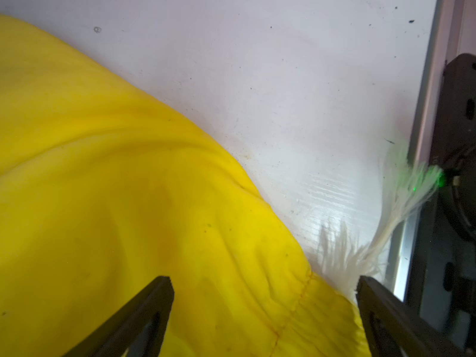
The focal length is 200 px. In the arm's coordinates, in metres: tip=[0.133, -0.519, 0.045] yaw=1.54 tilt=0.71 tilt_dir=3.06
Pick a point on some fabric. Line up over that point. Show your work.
Fabric: at (116, 200)
Where the gripper would land: (261, 279)
Error right in the image ≈ -0.088 m
Error up in the image ≈ 0.041 m
Image right, in the arm's axes = (cos(yaw), sin(yaw)) = (cos(1.54), sin(1.54)) = (0.031, 1.000)
Image up, in the arm's axes = (-sin(yaw), cos(yaw)) = (-1.000, 0.031)
Move = error right × image right + error up × image up = -0.088 × (0.031, 1.000) + 0.041 × (-1.000, 0.031) = (-0.044, -0.087) m
Target = tip + move = (0.133, -0.519) + (-0.044, -0.087) = (0.089, -0.606) m
Length of the move = √((-0.044)² + (-0.087)²) = 0.097 m
Already lined up (within 0.02 m)? 0.097 ≥ 0.02, so no
